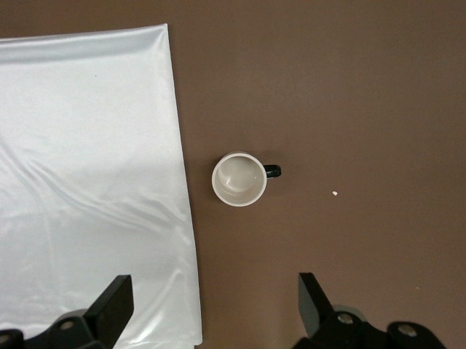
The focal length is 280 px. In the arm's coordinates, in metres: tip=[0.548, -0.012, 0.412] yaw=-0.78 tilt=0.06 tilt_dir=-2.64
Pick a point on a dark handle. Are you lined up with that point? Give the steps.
Dark handle: at (272, 170)
Spot straight below the gripper: (230, 170)
Offset right in the picture ≈ 0.079 m
Offset up in the picture ≈ 0.005 m
Picture right, in the arm's axes = (cos(yaw), sin(yaw)) = (cos(-0.78), sin(-0.78)) = (0.711, -0.703)
Picture up, in the arm's axes = (-sin(yaw), cos(yaw)) = (0.703, 0.711)
Move = offset right · picture right + offset up · picture up = 0.079 · (0.711, -0.703) + 0.005 · (0.703, 0.711) = (0.060, -0.052) m
New position = tip + move = (0.548, -0.012) + (0.060, -0.052) = (0.608, -0.064) m
Length of the move = √(0.060² + (-0.052)²) = 0.079 m
Lined up (within 0.02 m)? 0.079 ≥ 0.02, so no
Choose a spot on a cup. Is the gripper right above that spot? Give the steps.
Cup: at (240, 176)
Spot straight below the gripper: (230, 170)
Offset right in the picture ≈ 0.020 m
Offset up in the picture ≈ -0.011 m
Picture right, in the arm's axes = (cos(yaw), sin(yaw)) = (cos(-0.78), sin(-0.78)) = (0.711, -0.703)
Picture up, in the arm's axes = (-sin(yaw), cos(yaw)) = (0.703, 0.711)
Move = offset right · picture right + offset up · picture up = 0.020 · (0.711, -0.703) + (-0.011) · (0.703, 0.711) = (0.006, -0.022) m
New position = tip + move = (0.548, -0.012) + (0.006, -0.022) = (0.554, -0.034) m
Length of the move = √(0.006² + (-0.022)²) = 0.023 m
Lined up (within 0.02 m)? 0.023 ≥ 0.02, so no
